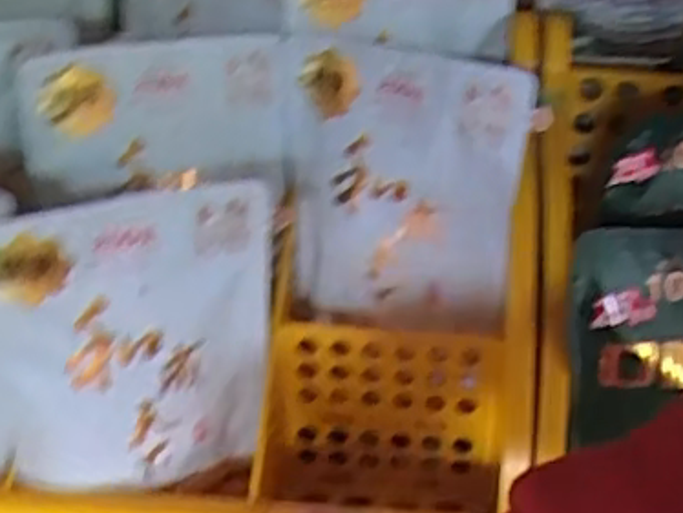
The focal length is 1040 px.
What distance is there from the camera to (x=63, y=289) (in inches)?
23.60

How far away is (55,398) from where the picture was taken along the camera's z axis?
635mm

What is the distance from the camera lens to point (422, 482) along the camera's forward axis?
737 mm

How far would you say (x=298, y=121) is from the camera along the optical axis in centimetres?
69.1

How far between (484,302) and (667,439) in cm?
34.2

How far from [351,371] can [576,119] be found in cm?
27.6

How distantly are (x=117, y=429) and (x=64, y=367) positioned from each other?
55mm

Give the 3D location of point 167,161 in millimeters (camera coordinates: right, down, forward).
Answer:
(-114, -63, 685)

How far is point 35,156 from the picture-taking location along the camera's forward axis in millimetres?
677

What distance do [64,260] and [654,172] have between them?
0.366 metres

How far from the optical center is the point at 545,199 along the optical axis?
2.190ft

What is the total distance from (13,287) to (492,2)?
355mm

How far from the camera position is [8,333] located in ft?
1.997

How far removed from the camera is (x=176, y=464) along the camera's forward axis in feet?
2.195

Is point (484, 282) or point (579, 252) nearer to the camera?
point (579, 252)

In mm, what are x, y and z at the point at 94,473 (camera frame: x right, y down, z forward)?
(-153, 134, 665)

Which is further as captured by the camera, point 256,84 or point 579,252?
point 256,84

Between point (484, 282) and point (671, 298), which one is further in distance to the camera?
point (484, 282)

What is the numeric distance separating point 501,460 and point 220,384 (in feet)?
0.646

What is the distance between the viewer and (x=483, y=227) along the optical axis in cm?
68.8

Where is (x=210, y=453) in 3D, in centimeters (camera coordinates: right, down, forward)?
(-8.3, 12.6, 68.2)
